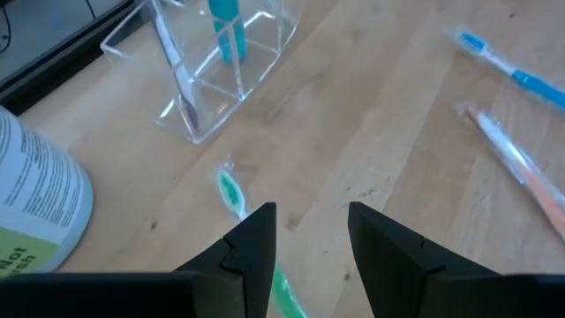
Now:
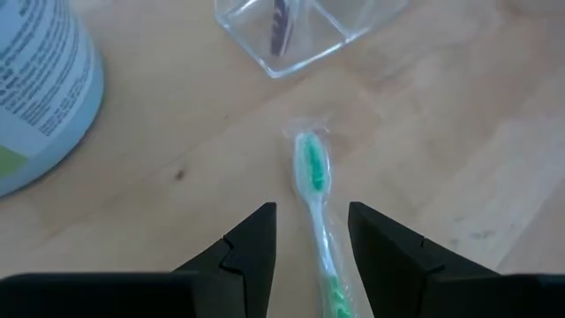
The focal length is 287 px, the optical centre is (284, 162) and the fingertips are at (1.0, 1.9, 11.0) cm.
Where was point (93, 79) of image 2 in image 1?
[84, 187]
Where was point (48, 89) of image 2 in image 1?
[60, 200]
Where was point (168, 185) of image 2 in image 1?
[147, 235]
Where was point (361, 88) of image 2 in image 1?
[259, 128]
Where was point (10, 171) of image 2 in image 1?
[50, 255]
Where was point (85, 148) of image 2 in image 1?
[90, 231]
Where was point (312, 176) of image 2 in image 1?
[230, 196]
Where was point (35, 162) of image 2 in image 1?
[63, 246]
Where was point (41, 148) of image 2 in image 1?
[64, 236]
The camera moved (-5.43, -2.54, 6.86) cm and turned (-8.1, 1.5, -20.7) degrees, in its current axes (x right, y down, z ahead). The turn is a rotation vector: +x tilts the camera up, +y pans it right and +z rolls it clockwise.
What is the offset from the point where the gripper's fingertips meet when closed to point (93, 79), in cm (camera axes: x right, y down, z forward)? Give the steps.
In image 1: (84, 187)
Lens distortion: small, but the parallax is too slight for a reliable depth
Depth by eye ≈ 12.0 cm
Right of the camera = (x − centre x) × depth / focal length = (93 − 284) × 12.0 / 287 = -8.0 cm
Down from the camera = (y − centre y) × depth / focal length = (79 − 162) × 12.0 / 287 = -3.5 cm
Offset = (right, down, depth) − fingertips = (-8.0, -3.5, 12.0) − (1.0, 1.9, 11.0) = (-9.0, -5.4, 1.0) cm
Is that point where the fingertips would close? no
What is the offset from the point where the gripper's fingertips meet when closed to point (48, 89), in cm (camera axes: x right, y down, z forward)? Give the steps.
In image 1: (60, 200)
Lens distortion: small
With the camera's turn undone = (60, 200) rotated by (8.1, -1.5, 20.7) degrees = (54, 75)
Parallax in y = 75 − 89 = -14 px
Pixels from centre = 75 − 162 = -87 px
Depth = (focal length × move down − pixels from centre × move ahead) / parallax = (287 × (-2.54) − (-87) × 6.86) / (-14) = (-728.98 − (-596.82)) / (-14) = -132.16 / (-14) = 9.4 cm
Right of the camera = (x − centre x) × depth / focal length = (48 − 284) × 9.4 / 287 = -7.7 cm
Down from the camera = (y − centre y) × depth / focal length = (89 − 162) × 9.4 / 287 = -2.4 cm
Offset = (right, down, depth) − fingertips = (-7.7, -2.4, 9.4) − (1.0, 1.9, 11.0) = (-8.7, -4.3, -1.6) cm
Is that point where the fingertips would close? no
